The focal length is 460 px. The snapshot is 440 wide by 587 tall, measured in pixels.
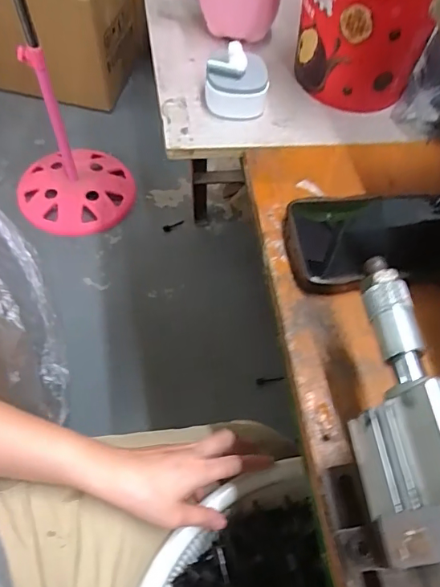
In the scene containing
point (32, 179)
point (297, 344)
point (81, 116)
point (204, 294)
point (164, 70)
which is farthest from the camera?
point (81, 116)

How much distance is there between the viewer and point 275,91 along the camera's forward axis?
0.451 metres

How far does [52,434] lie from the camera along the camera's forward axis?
0.345 metres

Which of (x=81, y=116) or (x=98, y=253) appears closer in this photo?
(x=98, y=253)

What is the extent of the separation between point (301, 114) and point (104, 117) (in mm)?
1232

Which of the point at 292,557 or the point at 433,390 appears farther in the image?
the point at 292,557

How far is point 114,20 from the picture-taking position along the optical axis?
139.7 cm

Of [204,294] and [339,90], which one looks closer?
[339,90]

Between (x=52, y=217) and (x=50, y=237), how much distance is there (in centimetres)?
6.2

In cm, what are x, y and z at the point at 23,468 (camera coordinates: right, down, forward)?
(-14.4, 13.1, 33.4)

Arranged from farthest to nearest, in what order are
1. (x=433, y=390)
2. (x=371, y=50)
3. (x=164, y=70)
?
1. (x=164, y=70)
2. (x=371, y=50)
3. (x=433, y=390)

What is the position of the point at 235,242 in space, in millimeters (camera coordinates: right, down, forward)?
(44, -115, 1210)

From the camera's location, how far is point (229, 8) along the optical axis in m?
0.498

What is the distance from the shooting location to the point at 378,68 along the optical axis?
41.7 cm

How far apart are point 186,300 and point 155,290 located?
0.086 metres

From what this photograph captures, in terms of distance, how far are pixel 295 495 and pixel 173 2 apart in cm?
50.7

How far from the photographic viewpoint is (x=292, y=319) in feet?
1.046

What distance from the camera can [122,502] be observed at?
0.347 metres

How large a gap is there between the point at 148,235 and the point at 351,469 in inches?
43.37

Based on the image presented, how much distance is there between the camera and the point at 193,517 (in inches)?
14.64

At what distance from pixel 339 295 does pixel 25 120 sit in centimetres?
144.0

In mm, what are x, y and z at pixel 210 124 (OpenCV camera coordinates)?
(-6, -142, 434)

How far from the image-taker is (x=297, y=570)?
14.49 inches
